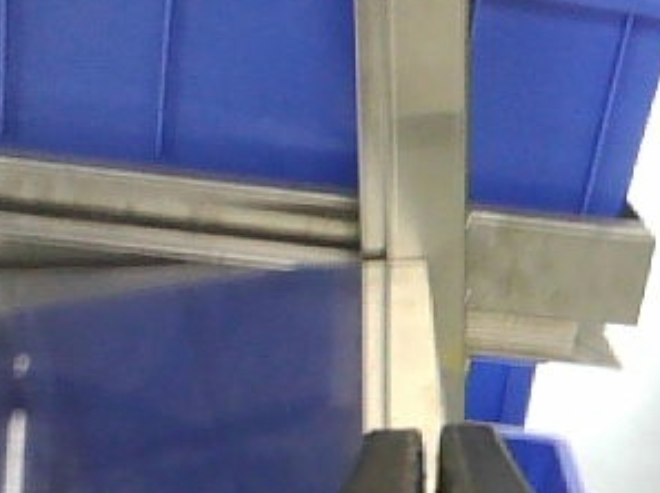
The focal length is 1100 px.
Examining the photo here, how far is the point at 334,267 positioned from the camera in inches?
25.46

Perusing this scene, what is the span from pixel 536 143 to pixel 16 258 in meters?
0.338

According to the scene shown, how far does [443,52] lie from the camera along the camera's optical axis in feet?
1.994

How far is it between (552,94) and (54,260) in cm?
33.2

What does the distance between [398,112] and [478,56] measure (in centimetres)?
10.9

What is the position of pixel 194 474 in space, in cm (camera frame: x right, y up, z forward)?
(-5.4, -9.2, 45.1)

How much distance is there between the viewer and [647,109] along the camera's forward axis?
2.336ft

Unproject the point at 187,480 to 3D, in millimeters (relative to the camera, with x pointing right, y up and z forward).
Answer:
(-56, -94, 446)

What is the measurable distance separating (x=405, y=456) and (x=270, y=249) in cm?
57.4

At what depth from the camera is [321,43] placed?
2.294ft

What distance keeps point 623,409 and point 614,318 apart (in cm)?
146.7

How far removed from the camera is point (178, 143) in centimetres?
73.1

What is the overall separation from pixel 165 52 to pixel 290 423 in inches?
12.29

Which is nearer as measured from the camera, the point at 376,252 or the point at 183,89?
the point at 376,252

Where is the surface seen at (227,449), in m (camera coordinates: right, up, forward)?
(-0.043, -0.086, 0.468)

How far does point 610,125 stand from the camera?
0.721 meters

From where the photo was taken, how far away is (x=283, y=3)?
69.0 centimetres

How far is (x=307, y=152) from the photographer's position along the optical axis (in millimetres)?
730

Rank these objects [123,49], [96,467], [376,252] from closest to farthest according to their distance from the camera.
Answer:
1. [96,467]
2. [376,252]
3. [123,49]

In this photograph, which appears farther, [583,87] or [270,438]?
[583,87]

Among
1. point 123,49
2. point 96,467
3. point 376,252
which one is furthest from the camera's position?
point 123,49

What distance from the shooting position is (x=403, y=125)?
627 mm
